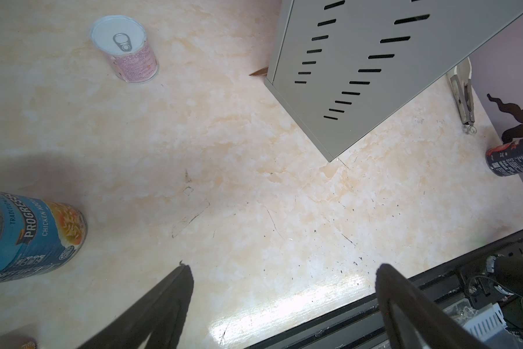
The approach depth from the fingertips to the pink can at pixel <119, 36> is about 0.299 metres.
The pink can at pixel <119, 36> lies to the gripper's left.
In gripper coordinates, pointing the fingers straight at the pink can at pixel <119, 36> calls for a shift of 0.252 metres left and 0.119 metres up.
